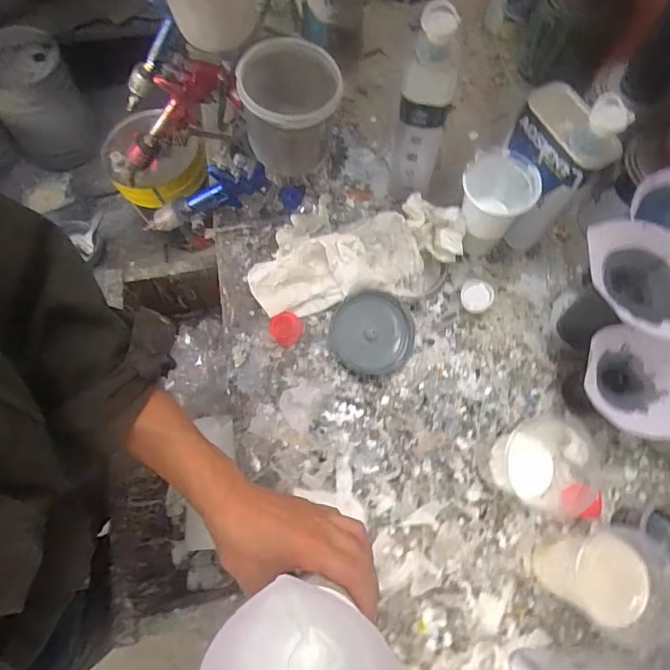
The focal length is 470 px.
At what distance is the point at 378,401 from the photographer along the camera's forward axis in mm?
568

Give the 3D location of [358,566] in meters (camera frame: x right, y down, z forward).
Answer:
(0.019, 0.179, 0.370)

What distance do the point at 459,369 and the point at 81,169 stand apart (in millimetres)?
1587

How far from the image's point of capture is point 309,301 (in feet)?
1.962

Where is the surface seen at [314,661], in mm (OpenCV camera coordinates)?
(-16, 249, 369)

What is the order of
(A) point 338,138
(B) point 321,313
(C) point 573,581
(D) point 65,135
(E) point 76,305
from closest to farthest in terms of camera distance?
(E) point 76,305 < (C) point 573,581 < (B) point 321,313 < (A) point 338,138 < (D) point 65,135

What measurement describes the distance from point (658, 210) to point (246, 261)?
0.503 meters

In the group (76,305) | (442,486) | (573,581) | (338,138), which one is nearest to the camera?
(76,305)

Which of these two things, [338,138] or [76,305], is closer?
[76,305]

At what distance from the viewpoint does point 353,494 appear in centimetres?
53.7

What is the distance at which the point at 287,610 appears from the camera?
0.341m

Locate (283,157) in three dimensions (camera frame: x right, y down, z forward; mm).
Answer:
(-53, -185, 480)

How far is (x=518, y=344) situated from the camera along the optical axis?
593mm

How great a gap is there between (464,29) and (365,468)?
2.450ft

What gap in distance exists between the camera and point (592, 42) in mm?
627

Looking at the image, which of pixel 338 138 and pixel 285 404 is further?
pixel 338 138

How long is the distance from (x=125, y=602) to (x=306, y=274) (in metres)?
0.442

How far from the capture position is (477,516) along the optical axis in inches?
20.70

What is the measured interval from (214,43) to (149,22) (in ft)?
4.613

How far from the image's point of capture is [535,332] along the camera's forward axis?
596 millimetres

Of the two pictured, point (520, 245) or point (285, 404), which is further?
point (520, 245)

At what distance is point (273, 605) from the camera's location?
34.4 cm

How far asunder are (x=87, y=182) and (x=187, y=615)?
150.4 cm
